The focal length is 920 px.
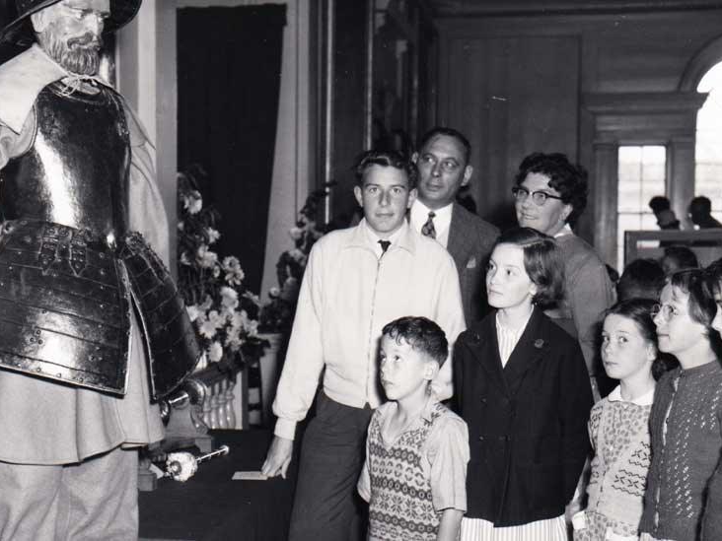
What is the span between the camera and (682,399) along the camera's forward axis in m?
2.34

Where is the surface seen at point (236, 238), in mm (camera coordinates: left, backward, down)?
(781, -5769, -198)

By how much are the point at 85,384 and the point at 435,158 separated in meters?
1.98

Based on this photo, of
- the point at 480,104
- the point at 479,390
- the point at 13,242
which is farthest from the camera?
the point at 480,104

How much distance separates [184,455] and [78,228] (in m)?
1.18

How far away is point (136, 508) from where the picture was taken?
242 cm

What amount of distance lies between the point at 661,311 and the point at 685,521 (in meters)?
0.58

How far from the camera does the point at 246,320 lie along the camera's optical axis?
4389 millimetres

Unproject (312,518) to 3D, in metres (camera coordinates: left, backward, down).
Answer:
(0.15, -2.86, 0.77)

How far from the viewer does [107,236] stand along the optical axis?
226 centimetres

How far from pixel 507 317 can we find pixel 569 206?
812 millimetres

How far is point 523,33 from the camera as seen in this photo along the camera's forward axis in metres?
10.6

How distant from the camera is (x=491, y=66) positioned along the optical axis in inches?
423

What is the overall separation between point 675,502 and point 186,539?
1405mm

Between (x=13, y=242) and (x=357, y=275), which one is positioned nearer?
(x=13, y=242)

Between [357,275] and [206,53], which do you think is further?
[206,53]

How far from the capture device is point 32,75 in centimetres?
218

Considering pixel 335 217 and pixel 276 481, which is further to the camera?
pixel 335 217

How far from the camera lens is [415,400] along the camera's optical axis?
8.45 ft

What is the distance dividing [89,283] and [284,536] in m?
1.78

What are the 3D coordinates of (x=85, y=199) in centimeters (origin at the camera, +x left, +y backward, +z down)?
(66, -221, -17)

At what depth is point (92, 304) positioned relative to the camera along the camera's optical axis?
83.9 inches

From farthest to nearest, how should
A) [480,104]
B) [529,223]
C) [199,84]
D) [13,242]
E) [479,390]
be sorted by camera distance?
[480,104] > [199,84] > [529,223] > [479,390] > [13,242]
